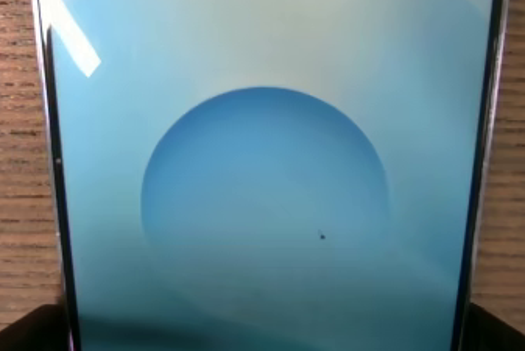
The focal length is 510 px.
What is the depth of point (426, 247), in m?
0.084
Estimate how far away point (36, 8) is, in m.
0.077
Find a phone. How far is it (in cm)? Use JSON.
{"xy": [268, 39], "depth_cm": 7.6}
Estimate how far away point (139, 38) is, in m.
0.076
